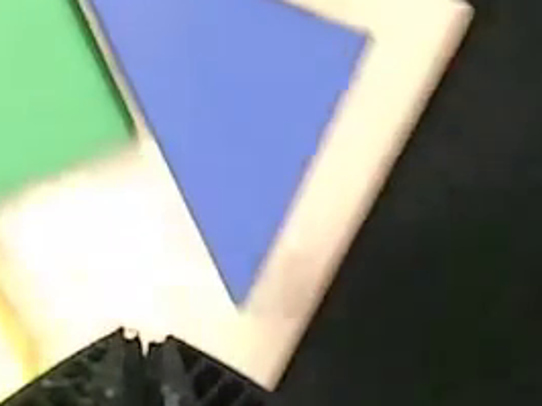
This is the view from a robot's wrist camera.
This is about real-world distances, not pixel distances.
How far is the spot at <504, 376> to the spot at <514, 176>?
0.038 metres
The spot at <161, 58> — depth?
0.136 metres
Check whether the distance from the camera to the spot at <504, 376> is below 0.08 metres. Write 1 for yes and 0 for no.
0
